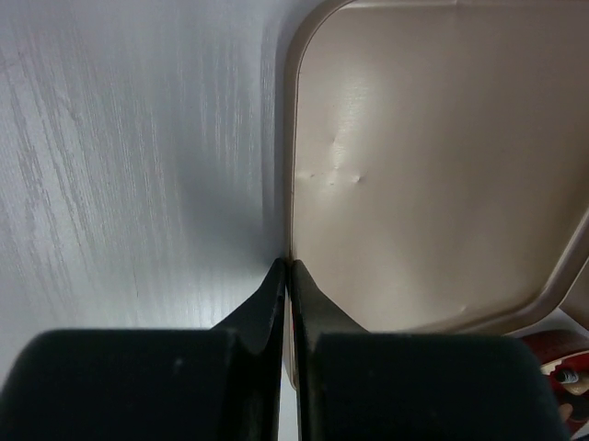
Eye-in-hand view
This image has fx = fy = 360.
The estimated depth of the point at (369,138) from the camera is 133mm.
The vector from the point at (369,138) to the point at (225,207) has a length of 58mm.
From the lens, the point at (300,87) is about 114mm away.
Straight-line distance, the point at (54,398) to the point at (303,304): 69mm.
